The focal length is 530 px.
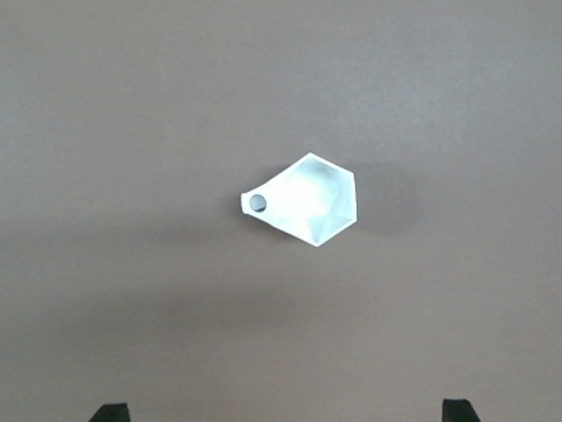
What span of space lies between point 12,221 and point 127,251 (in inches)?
5.13

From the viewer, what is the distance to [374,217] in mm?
582

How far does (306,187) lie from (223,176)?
0.10 meters

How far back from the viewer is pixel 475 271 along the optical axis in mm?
577

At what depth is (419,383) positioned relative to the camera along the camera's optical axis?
0.60 meters

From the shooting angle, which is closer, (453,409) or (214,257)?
(453,409)

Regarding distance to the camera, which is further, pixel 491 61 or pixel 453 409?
pixel 491 61

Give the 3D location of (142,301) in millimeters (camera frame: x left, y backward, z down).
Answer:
(157, -610, 103)

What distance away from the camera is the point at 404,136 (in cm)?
56.9

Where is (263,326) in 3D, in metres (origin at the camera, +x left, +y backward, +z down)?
(0.019, -0.604, 0.131)

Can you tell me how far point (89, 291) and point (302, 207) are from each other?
0.880 ft

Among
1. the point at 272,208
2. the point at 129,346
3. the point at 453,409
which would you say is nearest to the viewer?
the point at 453,409

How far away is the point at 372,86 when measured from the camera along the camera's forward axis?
565 millimetres

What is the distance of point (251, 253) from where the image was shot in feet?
1.95

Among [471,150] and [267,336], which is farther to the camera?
[267,336]

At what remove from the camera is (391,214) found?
1.904 ft

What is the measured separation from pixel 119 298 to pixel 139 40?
286 mm

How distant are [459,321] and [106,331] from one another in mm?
403

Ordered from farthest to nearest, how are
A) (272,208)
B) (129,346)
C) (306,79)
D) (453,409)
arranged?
(129,346) > (306,79) > (272,208) > (453,409)

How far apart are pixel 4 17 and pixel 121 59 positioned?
131 mm

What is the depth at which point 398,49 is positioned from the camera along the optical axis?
21.91 inches

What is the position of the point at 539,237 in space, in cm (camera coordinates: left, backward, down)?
(-28.9, -56.7, 3.0)

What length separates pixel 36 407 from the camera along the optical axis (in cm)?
63.2
